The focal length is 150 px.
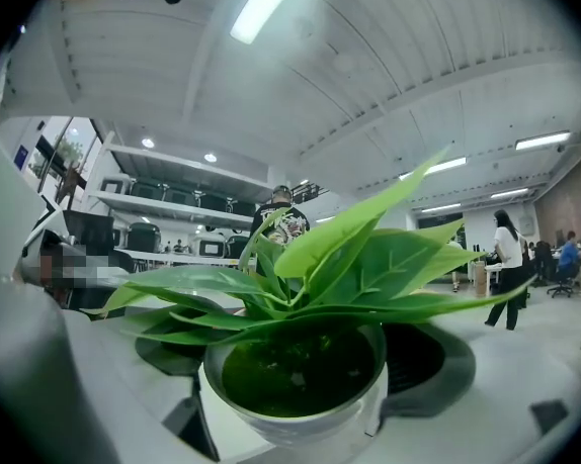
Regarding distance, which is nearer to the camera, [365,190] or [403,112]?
[403,112]

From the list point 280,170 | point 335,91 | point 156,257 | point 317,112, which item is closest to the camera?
point 156,257

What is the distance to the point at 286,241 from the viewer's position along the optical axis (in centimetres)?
114.5

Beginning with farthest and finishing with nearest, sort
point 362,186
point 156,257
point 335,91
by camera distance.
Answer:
point 362,186 → point 335,91 → point 156,257

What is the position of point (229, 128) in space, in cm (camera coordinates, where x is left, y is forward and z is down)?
(98.7, 206.0, -164.4)

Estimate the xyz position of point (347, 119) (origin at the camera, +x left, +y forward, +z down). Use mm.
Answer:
(-848, 1872, -1674)

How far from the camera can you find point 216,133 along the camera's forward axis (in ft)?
6.739

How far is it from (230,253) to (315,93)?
2211mm

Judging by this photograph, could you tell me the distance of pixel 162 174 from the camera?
1.316 meters

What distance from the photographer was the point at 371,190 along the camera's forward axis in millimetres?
3660

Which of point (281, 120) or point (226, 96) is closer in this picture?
point (226, 96)

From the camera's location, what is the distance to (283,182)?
2.562 meters

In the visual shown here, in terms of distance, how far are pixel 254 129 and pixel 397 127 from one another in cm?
227.2

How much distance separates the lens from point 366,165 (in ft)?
9.345

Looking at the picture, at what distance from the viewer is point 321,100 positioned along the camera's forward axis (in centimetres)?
162.5

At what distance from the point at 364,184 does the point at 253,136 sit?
294.3 cm

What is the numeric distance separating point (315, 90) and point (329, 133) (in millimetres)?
812

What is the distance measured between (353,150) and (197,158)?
2.844 metres

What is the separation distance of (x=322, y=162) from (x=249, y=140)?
58.47 inches

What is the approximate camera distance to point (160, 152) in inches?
78.68

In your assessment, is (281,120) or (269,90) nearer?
(269,90)

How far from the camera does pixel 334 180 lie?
3.466 meters

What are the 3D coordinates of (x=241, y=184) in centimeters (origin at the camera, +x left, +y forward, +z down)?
(56.1, 165.1, -54.1)
